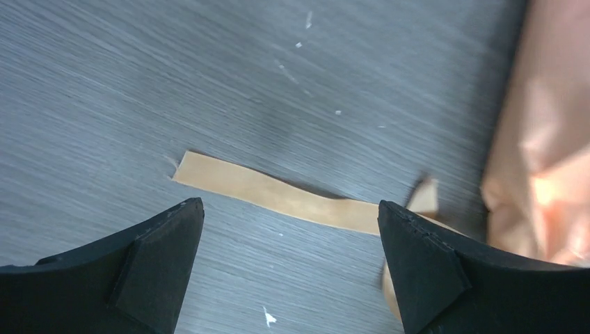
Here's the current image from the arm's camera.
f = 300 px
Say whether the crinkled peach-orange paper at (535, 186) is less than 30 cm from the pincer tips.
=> Yes
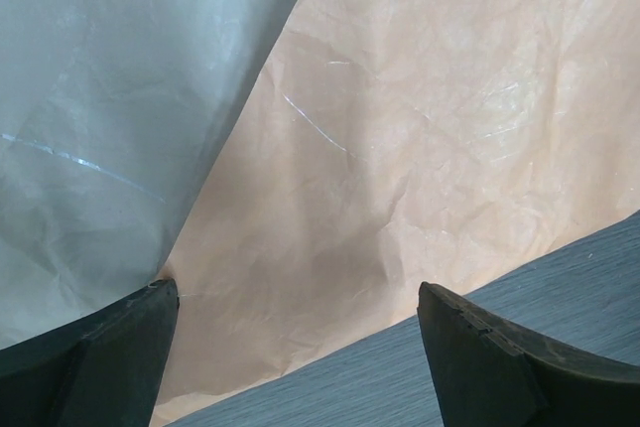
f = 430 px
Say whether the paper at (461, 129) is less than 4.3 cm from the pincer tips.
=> No
